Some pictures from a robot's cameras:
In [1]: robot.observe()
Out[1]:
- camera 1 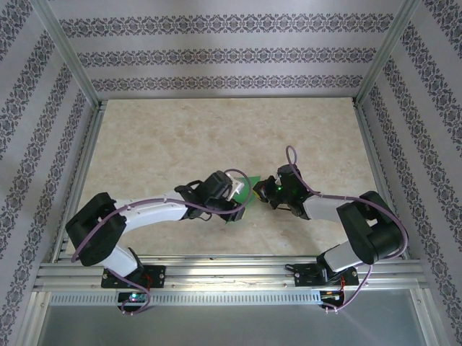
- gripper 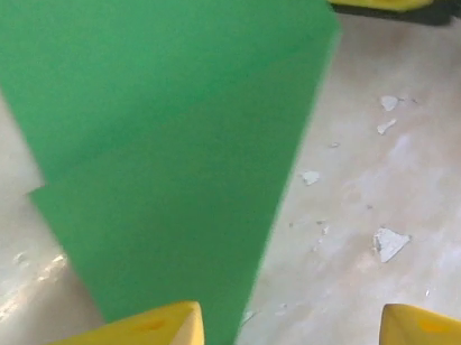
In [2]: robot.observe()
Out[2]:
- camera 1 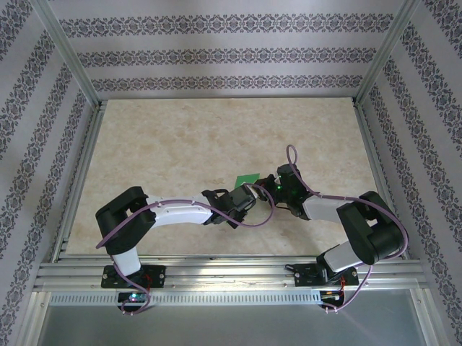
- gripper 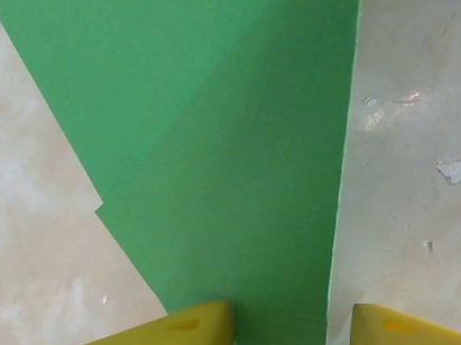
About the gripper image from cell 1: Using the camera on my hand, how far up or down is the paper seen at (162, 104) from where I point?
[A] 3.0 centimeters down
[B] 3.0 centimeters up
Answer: [B]
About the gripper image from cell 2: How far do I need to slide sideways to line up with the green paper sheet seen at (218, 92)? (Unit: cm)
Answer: 1.7 centimeters left
